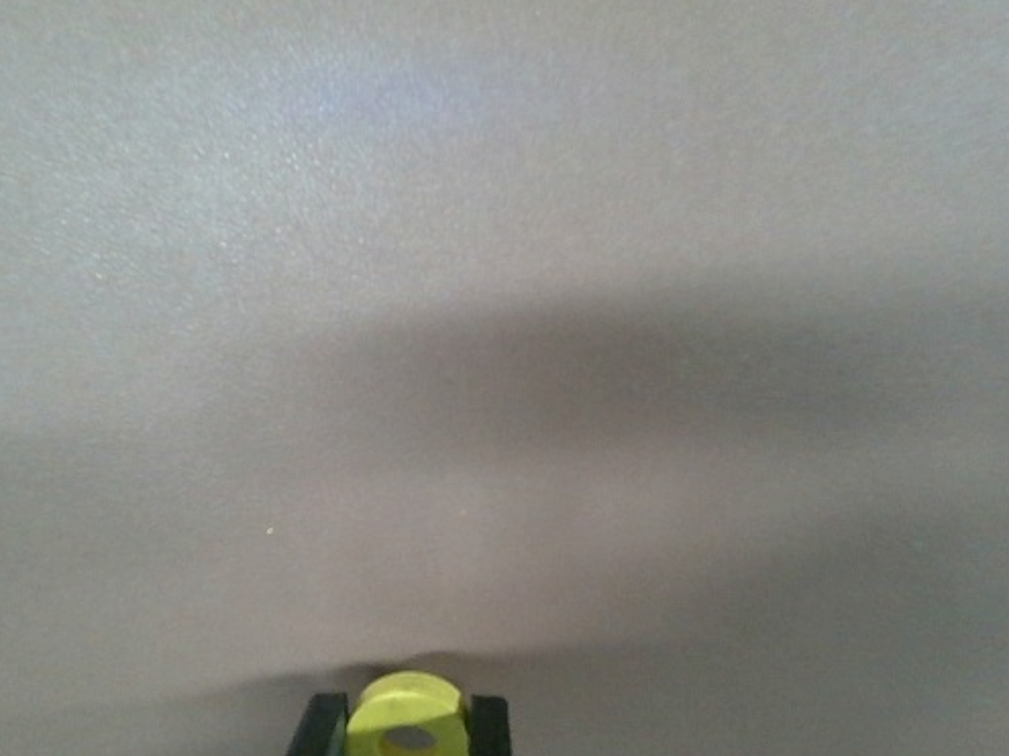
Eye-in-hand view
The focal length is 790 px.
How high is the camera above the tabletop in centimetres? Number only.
15.7

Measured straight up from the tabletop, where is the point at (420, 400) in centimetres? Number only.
0.0

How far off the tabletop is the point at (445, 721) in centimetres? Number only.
2.3

